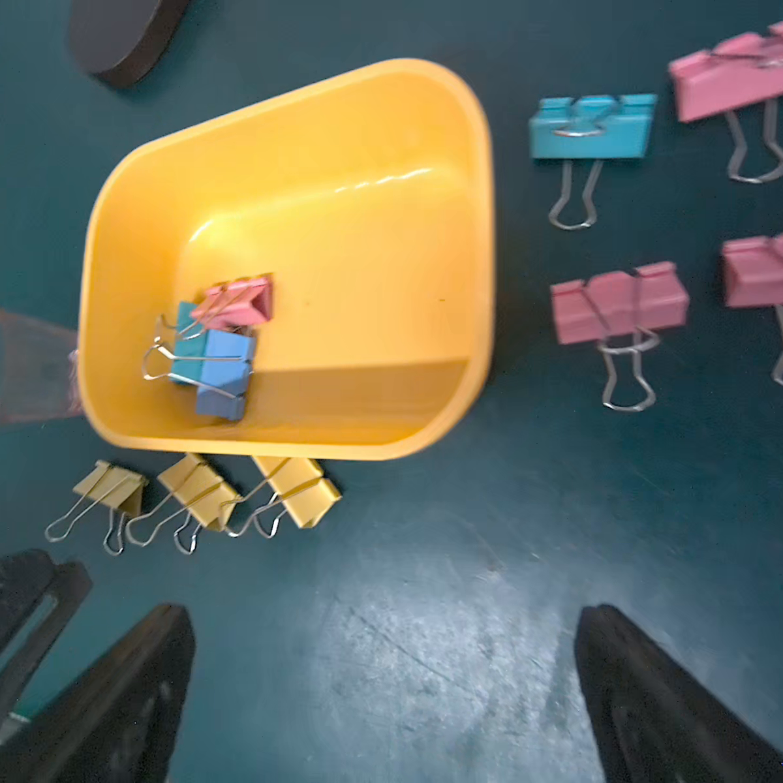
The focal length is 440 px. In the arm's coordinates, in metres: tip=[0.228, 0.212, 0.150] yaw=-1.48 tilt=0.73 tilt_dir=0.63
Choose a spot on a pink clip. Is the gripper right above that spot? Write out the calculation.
Pink clip: at (755, 69)
Going straight down, the gripper lands at: (491, 531)
Offset right in the picture: about 0.118 m
Offset up in the picture: about 0.189 m
Picture right, in the arm's axes = (cos(yaw), sin(yaw)) = (cos(-1.48), sin(-1.48)) = (0.091, -0.996)
Picture up, in the arm's axes = (-sin(yaw), cos(yaw)) = (0.996, 0.091)
Move = offset right * picture right + offset up * picture up = 0.118 * (0.091, -0.996) + 0.189 * (0.996, 0.091) = (0.199, -0.100) m
New position = tip + move = (0.228, 0.212) + (0.199, -0.100) = (0.427, 0.112) m
Distance to move = sqrt(0.199^2 + (-0.100)^2) = 0.223 m
Lined up (within 0.02 m)? 0.223 >= 0.02, so no
